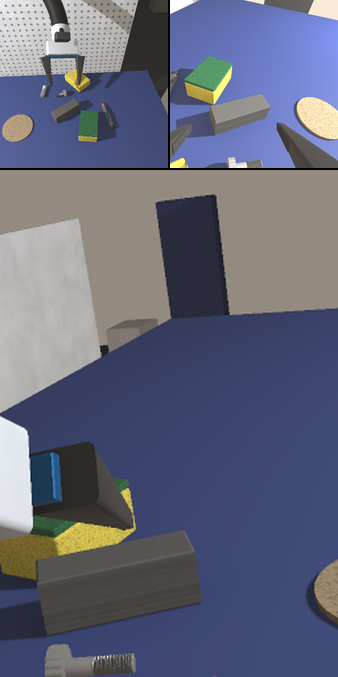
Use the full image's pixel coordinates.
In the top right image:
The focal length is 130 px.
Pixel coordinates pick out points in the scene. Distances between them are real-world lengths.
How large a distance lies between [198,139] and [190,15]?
0.53 metres

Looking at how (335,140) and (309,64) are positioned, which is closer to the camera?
(335,140)

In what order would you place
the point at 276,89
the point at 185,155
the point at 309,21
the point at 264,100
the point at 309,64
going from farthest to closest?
the point at 309,21
the point at 309,64
the point at 276,89
the point at 264,100
the point at 185,155

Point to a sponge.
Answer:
(208,79)

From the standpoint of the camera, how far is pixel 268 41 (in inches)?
19.26

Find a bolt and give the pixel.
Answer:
[244, 164]

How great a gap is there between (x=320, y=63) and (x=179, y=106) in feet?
1.37

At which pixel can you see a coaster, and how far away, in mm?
(321, 118), 263 mm

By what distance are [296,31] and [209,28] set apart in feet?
1.26

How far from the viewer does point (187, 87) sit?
22.5 cm

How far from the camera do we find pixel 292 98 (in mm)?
295

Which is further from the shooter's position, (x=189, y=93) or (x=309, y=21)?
(x=309, y=21)

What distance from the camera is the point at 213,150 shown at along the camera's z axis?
0.18m

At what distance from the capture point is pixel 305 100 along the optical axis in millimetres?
292

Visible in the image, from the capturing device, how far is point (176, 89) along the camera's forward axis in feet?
0.81

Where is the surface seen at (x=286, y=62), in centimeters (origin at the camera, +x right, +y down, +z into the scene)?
(9.8, -6.3, 40.2)

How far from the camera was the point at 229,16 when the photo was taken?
0.61 m

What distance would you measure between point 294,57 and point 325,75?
105mm

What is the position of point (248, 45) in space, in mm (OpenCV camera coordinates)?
(-17, -126, 436)

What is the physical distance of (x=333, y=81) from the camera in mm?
375

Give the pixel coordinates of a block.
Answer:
[238,113]
